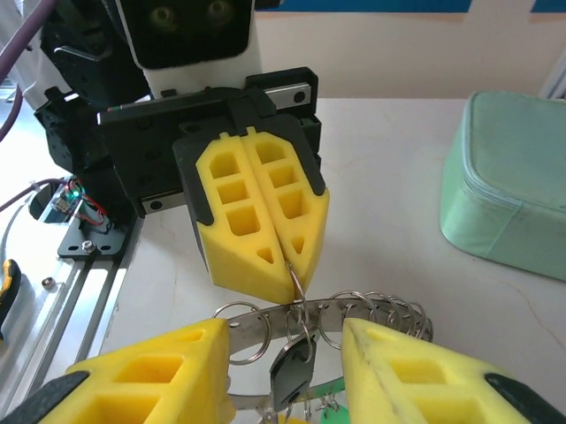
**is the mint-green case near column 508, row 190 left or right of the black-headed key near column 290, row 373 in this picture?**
Right

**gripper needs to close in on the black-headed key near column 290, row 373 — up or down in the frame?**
Down

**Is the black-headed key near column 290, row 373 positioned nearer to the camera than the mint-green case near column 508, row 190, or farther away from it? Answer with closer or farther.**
Closer

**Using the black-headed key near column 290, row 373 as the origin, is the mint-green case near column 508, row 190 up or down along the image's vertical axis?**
Up

